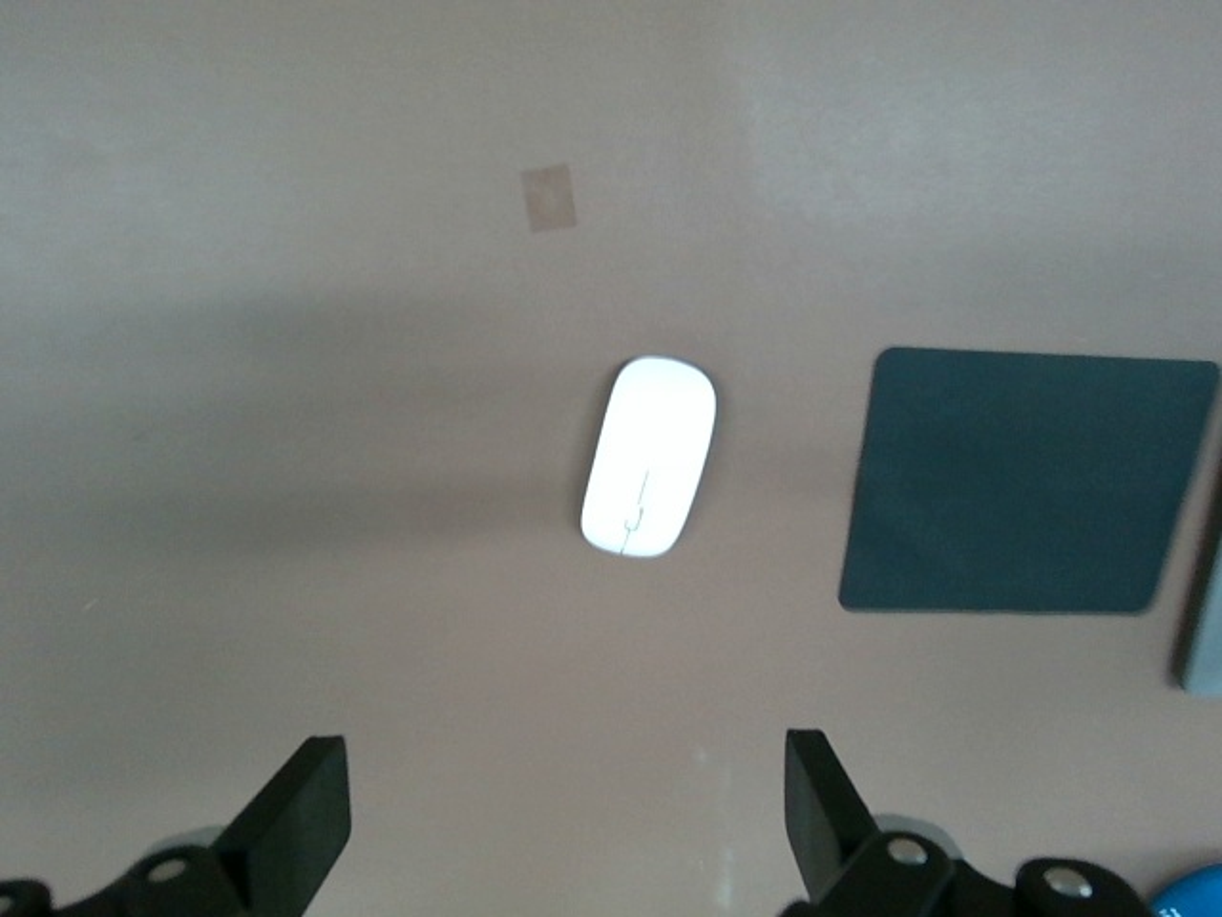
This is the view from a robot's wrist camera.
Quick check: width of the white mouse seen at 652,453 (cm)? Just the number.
5.9

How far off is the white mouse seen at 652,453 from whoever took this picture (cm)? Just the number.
40.2

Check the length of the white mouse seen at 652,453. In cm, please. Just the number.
11.3

